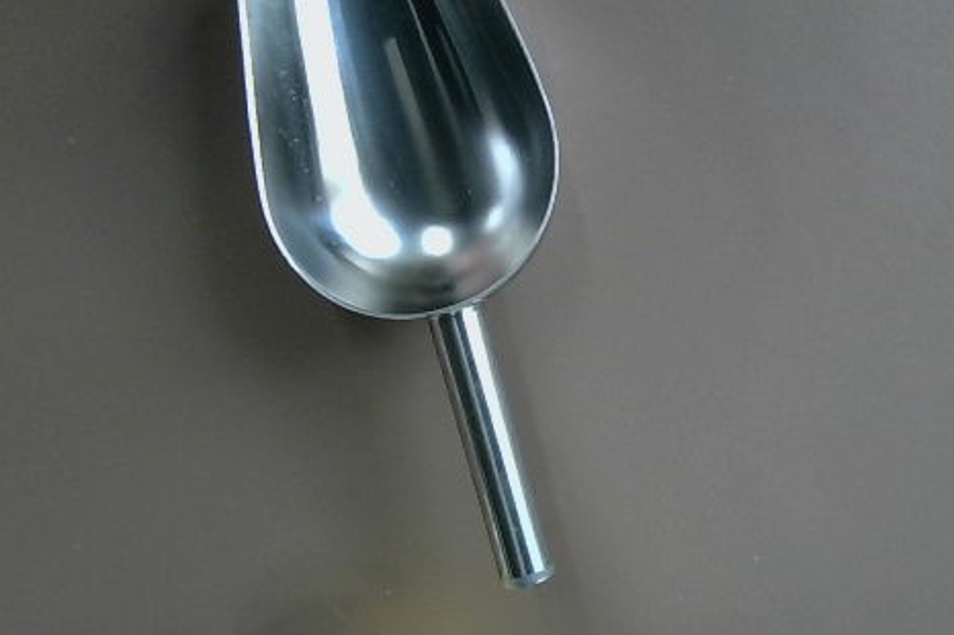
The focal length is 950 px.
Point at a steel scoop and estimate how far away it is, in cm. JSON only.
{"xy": [400, 115], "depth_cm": 31.7}
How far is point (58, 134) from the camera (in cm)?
34.1
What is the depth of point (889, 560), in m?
0.370
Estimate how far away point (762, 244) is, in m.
0.341
